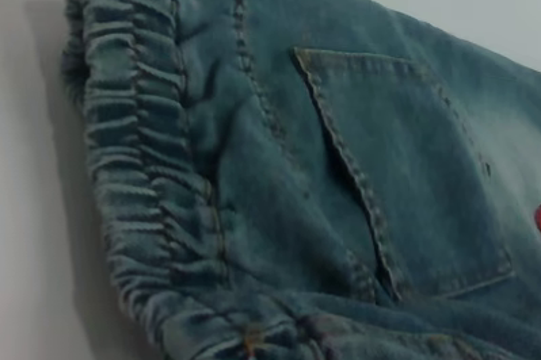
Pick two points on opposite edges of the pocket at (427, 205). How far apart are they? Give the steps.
True size ≈ 12.8 cm
Edge pixels: (370, 54), (460, 292)
Apparent size = √((460 − 370)² + (292 − 54)²) = 254 px
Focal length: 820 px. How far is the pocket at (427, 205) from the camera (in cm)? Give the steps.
Depth = focal length × true size / apparent size = 820 × 12.8 / 254 = 41.3 cm
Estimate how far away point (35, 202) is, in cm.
27.5
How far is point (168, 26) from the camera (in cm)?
32.7
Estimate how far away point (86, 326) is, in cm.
26.4
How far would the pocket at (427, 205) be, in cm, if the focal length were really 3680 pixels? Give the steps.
Depth = focal length × true size / apparent size = 3680 × 12.8 / 254 = 185.4 cm
